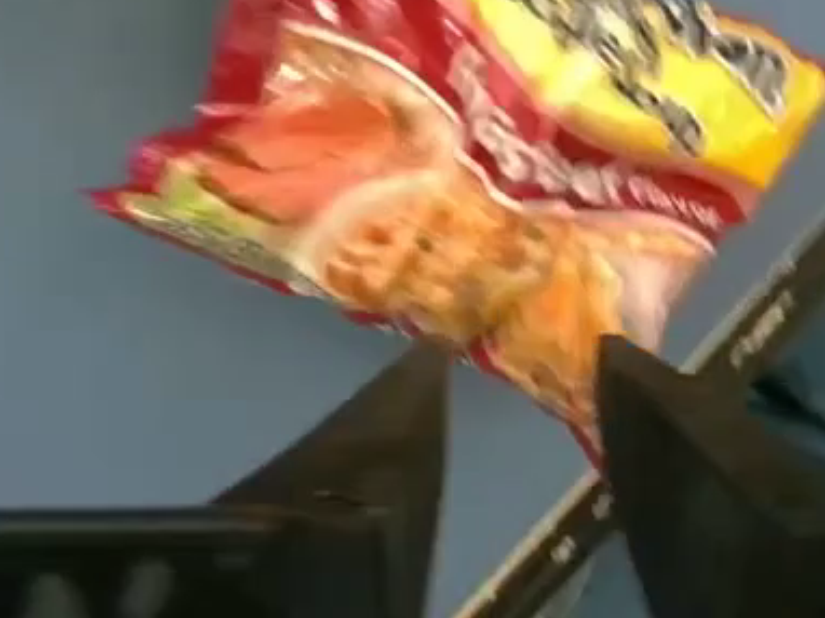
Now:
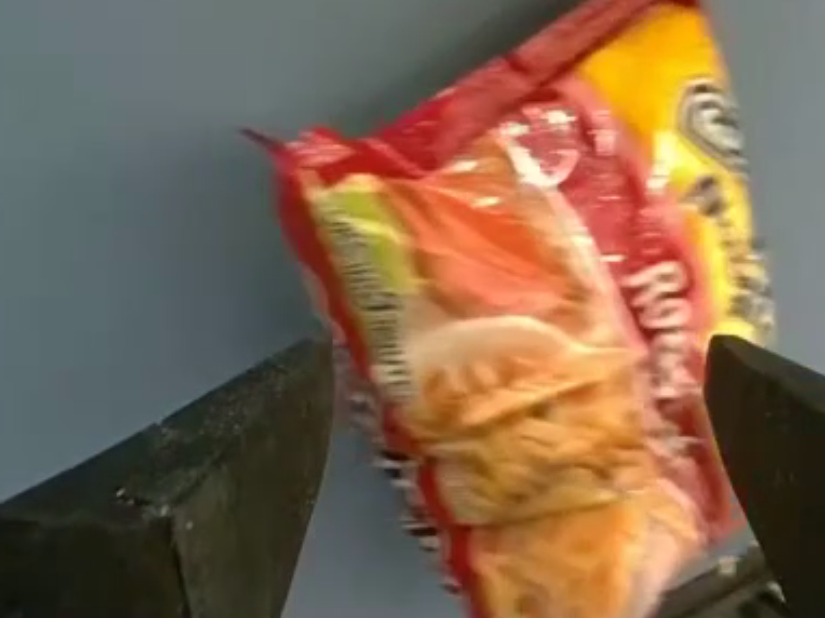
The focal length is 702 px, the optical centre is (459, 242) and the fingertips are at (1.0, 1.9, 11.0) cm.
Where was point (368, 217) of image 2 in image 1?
[190, 199]
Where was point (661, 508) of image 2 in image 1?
[627, 244]
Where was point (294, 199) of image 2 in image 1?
[133, 221]
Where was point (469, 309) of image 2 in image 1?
[311, 210]
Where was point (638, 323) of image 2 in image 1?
[465, 116]
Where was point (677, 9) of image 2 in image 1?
out of view
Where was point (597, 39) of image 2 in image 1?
out of view
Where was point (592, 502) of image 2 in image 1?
[522, 284]
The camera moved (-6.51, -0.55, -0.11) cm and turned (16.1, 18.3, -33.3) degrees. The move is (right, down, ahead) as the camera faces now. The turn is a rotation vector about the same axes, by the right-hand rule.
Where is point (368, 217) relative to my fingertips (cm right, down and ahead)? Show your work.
In image 1: (190, 199)
Lens distortion: small
With the camera's turn undone = (190, 199) rotated by (-16.1, -18.3, 33.3) degrees = (-71, 159)
Disparity in x = -71 − 368 = -439 px
Pixels from centre = -71 − 459 = -530 px
Depth = (focal length × move right − pixels from centre × move ahead) ÷ disparity = (702 × (-6.51) − (-530) × (-0.11)) ÷ (-439) = (-4570.02 − 58.3) ÷ (-439) = -4628.32 ÷ (-439) = 10.5 cm
Right of the camera = (x − centre x) × depth ÷ focal length = (368 − 459) × 10.5 ÷ 702 = -1.4 cm
Down from the camera = (y − centre y) × depth ÷ focal length = (217 − 242) × 10.5 ÷ 702 = -0.4 cm
From the fingertips = (right, down, depth) − fingertips = (-1.4, -0.4, 10.5) − (1.0, 1.9, 11.0) = (-2.4, -2.3, -0.5) cm
Is that point where the fingertips would close? no
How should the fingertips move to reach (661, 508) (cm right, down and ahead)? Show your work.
In image 1: (627, 244)
Lens distortion: small
With the camera's turn undone = (627, 244) rotated by (-16.1, -18.3, 33.3) degrees = (326, 467)
Disparity in x = 326 − 661 = -335 px
Pixels from centre = 326 − 459 = -133 px
Depth = (focal length × move right − pixels from centre × move ahead) ÷ disparity = (702 × (-6.51) − (-133) × (-0.11)) ÷ (-335) = (-4570.02 − 14.63) ÷ (-335) = -4584.65 ÷ (-335) = 13.7 cm
Right of the camera = (x − centre x) × depth ÷ focal length = (661 − 459) × 13.7 ÷ 702 = 3.9 cm
Down from the camera = (y − centre y) × depth ÷ focal length = (508 − 242) × 13.7 ÷ 702 = 5.2 cm
From the fingertips = (right, down, depth) − fingertips = (3.9, 5.2, 13.7) − (1.0, 1.9, 11.0) = (2.9, 3.3, 2.7) cm
Is that point where the fingertips would close? no
